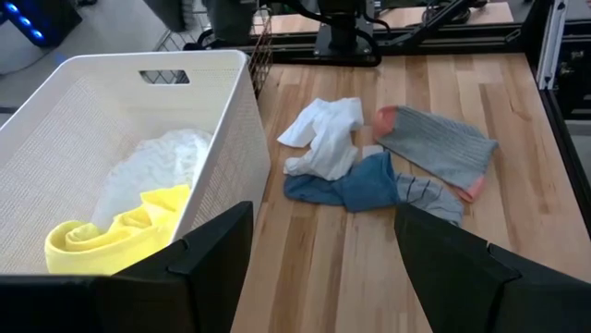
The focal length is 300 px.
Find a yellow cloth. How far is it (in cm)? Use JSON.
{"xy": [85, 251], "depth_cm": 29.7}
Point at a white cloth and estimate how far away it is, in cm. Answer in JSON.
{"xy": [327, 120], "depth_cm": 50.9}
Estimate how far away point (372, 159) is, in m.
0.47
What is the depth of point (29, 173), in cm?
39.8
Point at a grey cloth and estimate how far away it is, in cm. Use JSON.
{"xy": [444, 144], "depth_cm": 49.0}
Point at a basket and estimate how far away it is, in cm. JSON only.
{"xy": [95, 110], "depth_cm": 48.9}
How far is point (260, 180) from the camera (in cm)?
48.2
